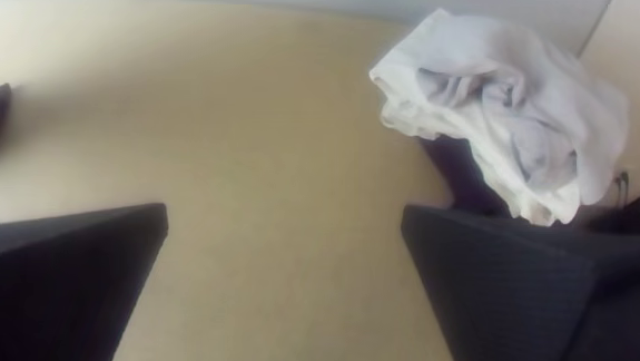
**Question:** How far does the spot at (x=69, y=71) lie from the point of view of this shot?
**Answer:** Looks like 467 mm.

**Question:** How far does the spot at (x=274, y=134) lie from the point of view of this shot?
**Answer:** Looks like 448 mm.

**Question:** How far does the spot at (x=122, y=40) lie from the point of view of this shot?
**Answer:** Looks like 507 mm.

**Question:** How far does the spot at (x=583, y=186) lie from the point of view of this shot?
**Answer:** Looks like 297 mm.

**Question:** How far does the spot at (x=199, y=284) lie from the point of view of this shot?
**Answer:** Looks like 355 mm.

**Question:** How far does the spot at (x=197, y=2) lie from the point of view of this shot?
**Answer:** Looks like 562 mm.

